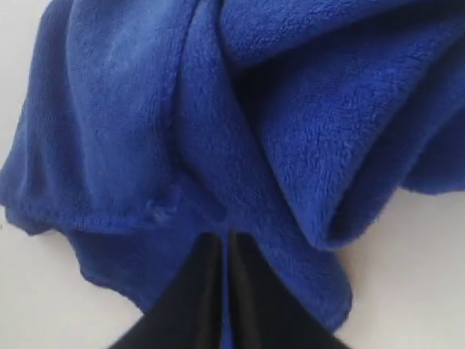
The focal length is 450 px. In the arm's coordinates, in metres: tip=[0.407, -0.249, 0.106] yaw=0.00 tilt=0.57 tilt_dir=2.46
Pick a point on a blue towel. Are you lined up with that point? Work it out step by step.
Blue towel: at (258, 91)
Where the gripper would land: (280, 232)
Gap right in the picture ≈ -0.006 m
Gap up in the picture ≈ 0.051 m
Picture right, in the arm's axes = (cos(yaw), sin(yaw)) = (cos(0.00), sin(0.00)) = (1.000, 0.000)
Picture up, in the arm's axes = (-sin(yaw), cos(yaw)) = (0.000, 1.000)
Move = gap right × picture right + gap up × picture up = -0.006 × (1.000, 0.000) + 0.051 × (0.000, 1.000) = (-0.006, 0.051) m
New position = tip + move = (0.407, -0.249) + (-0.006, 0.051) = (0.401, -0.198) m
Distance to move = √((-0.006)² + 0.051²) = 0.051 m
Lined up (within 0.02 m)? 0.051 ≥ 0.02, so no
